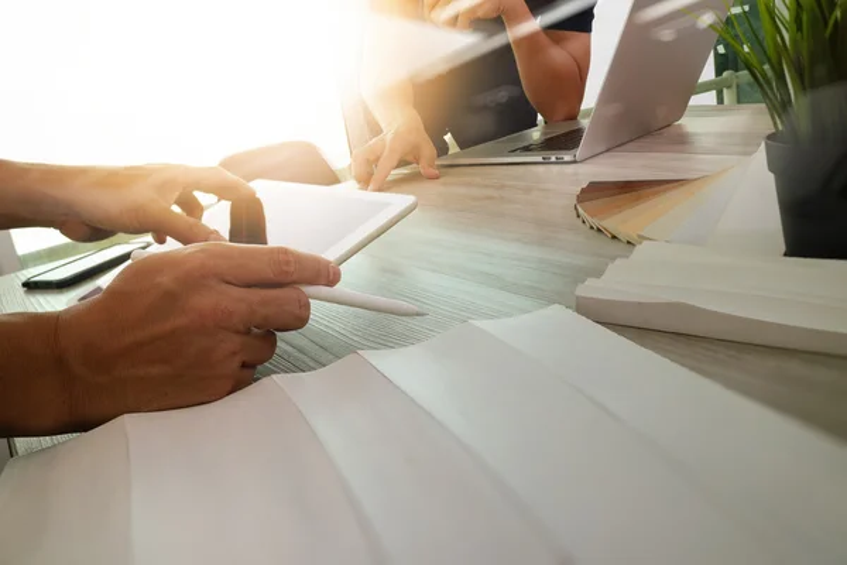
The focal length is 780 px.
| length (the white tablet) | 25.4 centimeters |
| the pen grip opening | 0.8 centimeters |
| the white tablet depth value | 56.0 centimeters |
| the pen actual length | 15.3 centimeters |
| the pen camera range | 40.1 centimeters |
